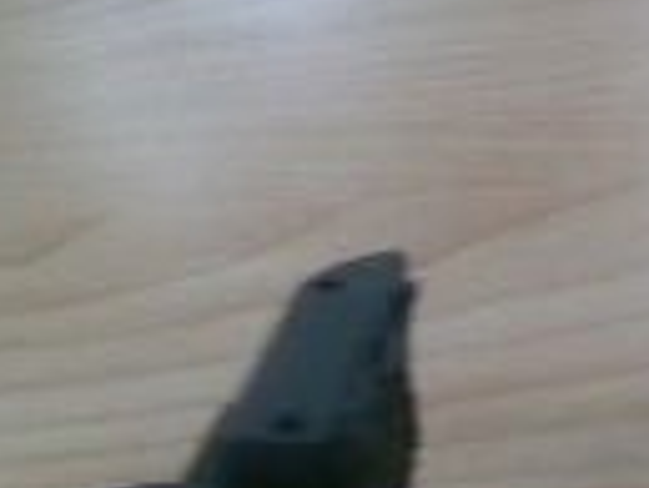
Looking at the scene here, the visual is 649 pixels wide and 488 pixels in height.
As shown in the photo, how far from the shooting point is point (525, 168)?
207 millimetres

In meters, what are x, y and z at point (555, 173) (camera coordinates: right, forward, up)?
(0.044, 0.203, 0.013)

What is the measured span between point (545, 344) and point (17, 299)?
10.5 centimetres

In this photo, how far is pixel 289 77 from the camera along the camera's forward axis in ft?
0.841

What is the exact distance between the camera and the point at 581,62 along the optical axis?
22.8 cm

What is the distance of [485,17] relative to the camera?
25.3 cm

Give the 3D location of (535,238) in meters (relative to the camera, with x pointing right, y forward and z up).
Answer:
(0.038, 0.191, 0.001)

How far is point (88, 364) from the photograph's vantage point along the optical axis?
0.201m

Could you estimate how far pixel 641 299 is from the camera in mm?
173

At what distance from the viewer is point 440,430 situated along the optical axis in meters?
0.165

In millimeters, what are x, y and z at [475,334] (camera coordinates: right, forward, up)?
(25, 178, -15)

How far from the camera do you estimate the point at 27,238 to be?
236 mm

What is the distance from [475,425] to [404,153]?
0.074 metres

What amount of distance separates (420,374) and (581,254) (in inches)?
1.41

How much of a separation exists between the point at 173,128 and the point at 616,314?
0.392 ft

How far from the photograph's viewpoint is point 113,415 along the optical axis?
0.189m
